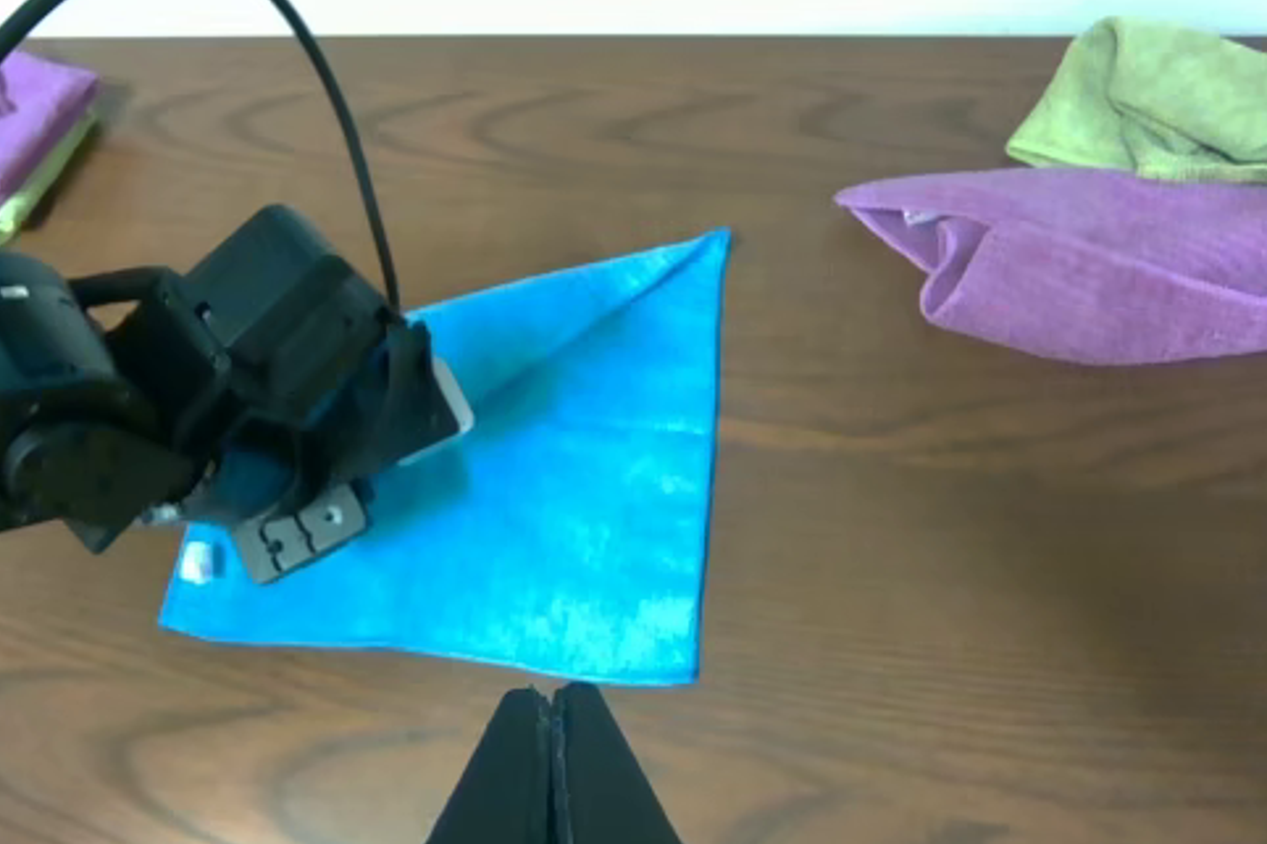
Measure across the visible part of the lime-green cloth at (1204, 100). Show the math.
True span: about 8.4 cm
Opposite edges: (1195, 180), (1212, 34)
Apparent span = sqrt((1212 - 1195)^2 + (180 - 34)^2) = 147 px
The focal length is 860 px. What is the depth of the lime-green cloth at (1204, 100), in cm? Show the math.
Depth = focal length * true span / apparent span = 860 * 8.4 / 147 = 49.1 cm
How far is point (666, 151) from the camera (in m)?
0.599
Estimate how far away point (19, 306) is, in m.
0.253
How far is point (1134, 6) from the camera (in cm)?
57.8
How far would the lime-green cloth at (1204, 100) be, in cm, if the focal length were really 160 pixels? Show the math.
Depth = focal length * true span / apparent span = 160 * 8.4 / 147 = 9.1 cm
